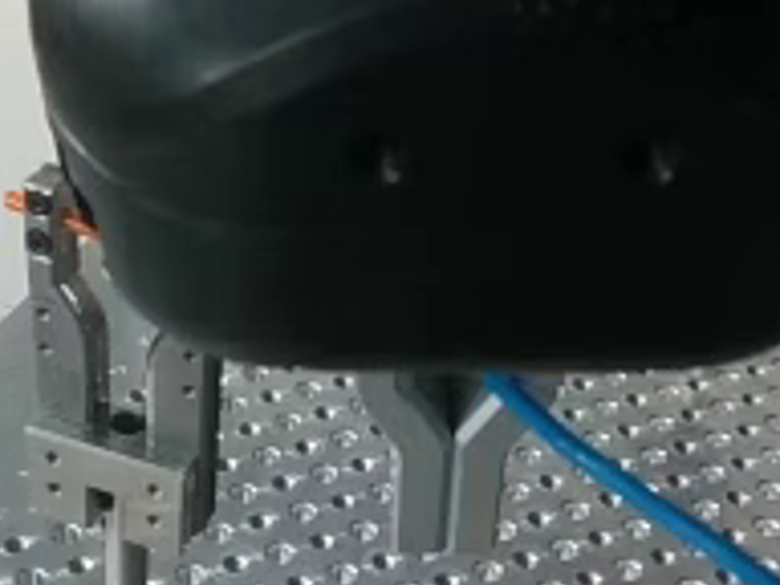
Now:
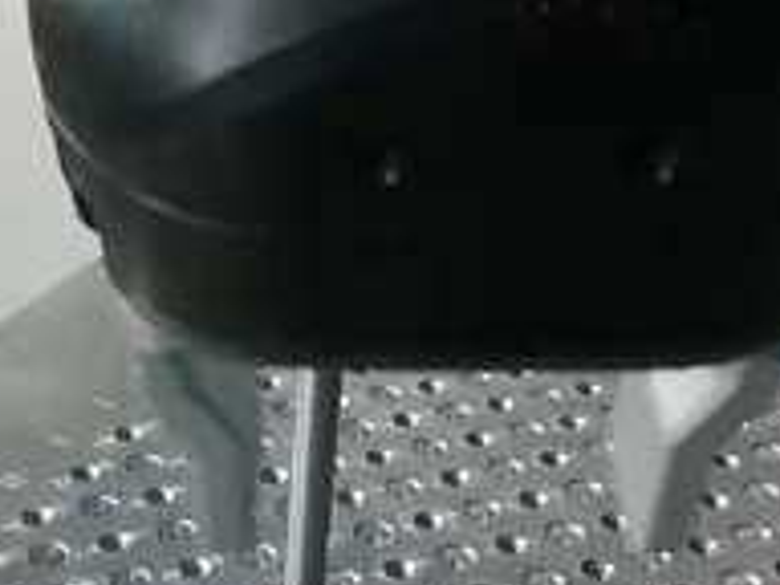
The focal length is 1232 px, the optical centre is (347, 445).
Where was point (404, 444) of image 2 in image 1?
out of view
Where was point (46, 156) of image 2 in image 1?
out of view
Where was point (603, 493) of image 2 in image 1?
out of view
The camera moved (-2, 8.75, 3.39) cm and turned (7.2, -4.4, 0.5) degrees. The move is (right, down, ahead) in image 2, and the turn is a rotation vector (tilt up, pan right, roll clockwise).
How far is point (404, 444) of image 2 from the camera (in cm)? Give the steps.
Match in image 1: out of view, so can't triangulate
Depth by eye ≈ 31.4 cm
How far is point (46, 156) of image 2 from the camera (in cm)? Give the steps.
Match in image 1: out of view, so can't triangulate
Depth by eye ≈ 143.3 cm
